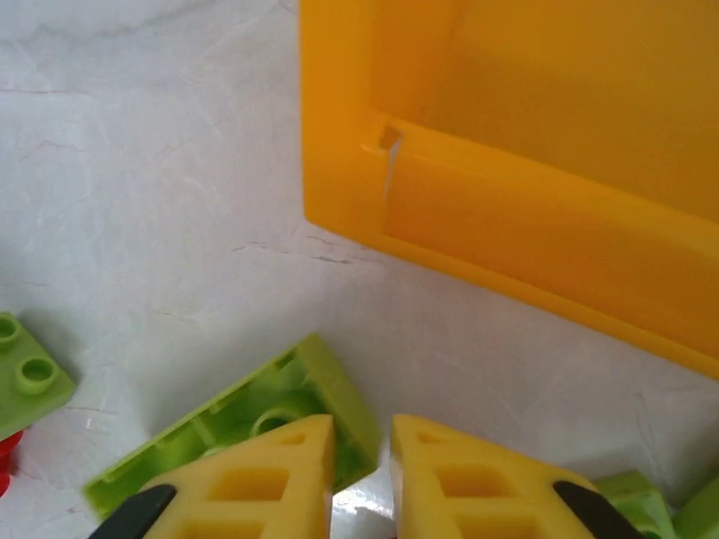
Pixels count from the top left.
i need the depth for the spot at pixel (388,496)
Measure in centimetres. Answer: 11.5 centimeters
Along the viewing direction, how far away is the spot at pixel (264,149) (centimetres)? Answer: 11.6 centimeters
Need depth of the spot at pixel (563,292) from the camera. Measure in centimetres. Answer: 7.3 centimeters
The spot at pixel (316,184) further away than the spot at pixel (340,396)? Answer: no
Estimate depth: the spot at pixel (165,237). Measure in centimetres. Answer: 12.2 centimeters
In this photo, does the spot at pixel (220,94) lie less than 5.4 centimeters from the point the shot was taken from? Answer: no
